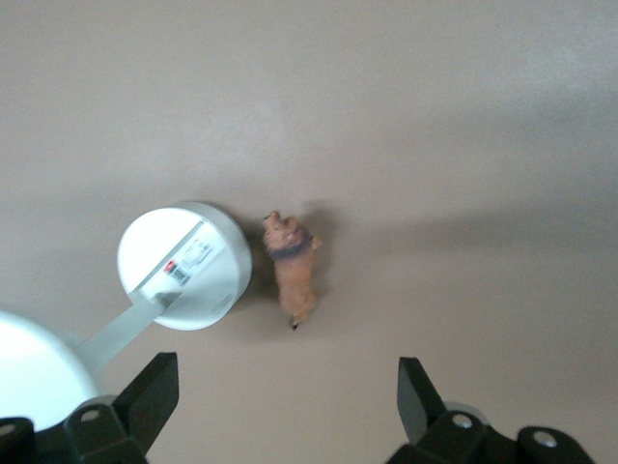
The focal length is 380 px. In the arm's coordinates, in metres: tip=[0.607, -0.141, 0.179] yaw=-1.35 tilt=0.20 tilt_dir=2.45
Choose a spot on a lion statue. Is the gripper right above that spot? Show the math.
Lion statue: pixel (293, 267)
Spot straight below the gripper: (333, 260)
Error right in the picture: about -0.025 m
Error up in the picture: about 0.011 m
Picture right, in the arm's axes = (cos(yaw), sin(yaw)) = (cos(-1.35), sin(-1.35)) = (0.219, -0.976)
Picture up, in the arm's axes = (-sin(yaw), cos(yaw)) = (0.976, 0.219)
Move = error right * picture right + error up * picture up = -0.025 * (0.219, -0.976) + 0.011 * (0.976, 0.219) = (0.005, 0.027) m
New position = tip + move = (0.607, -0.141) + (0.005, 0.027) = (0.612, -0.114) m
Distance to move = sqrt(0.005^2 + 0.027^2) = 0.027 m
Lined up (within 0.02 m)? 0.027 >= 0.02, so no
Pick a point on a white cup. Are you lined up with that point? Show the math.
White cup: pixel (182, 267)
Spot straight below the gripper: (333, 260)
Error right in the picture: about -0.138 m
Error up in the picture: about -0.004 m
Picture right, in the arm's axes = (cos(yaw), sin(yaw)) = (cos(-1.35), sin(-1.35)) = (0.219, -0.976)
Picture up, in the arm's axes = (-sin(yaw), cos(yaw)) = (0.976, 0.219)
Move = error right * picture right + error up * picture up = -0.138 * (0.219, -0.976) + (-0.004) * (0.976, 0.219) = (-0.034, 0.134) m
New position = tip + move = (0.607, -0.141) + (-0.034, 0.134) = (0.573, -0.007) m
Distance to move = sqrt((-0.034)^2 + 0.134^2) = 0.138 m
Lined up (within 0.02 m)? 0.138 >= 0.02, so no
